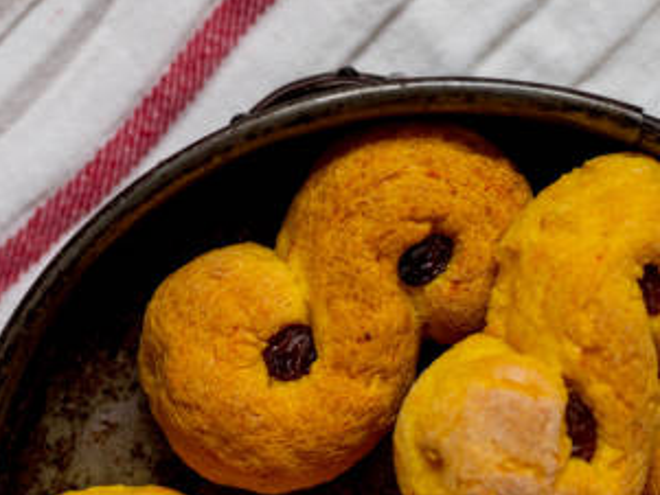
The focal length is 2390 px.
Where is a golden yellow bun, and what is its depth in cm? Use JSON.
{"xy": [327, 307], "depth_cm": 54.7}
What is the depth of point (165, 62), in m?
0.622
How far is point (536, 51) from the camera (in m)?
0.618
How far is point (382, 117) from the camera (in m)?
0.544
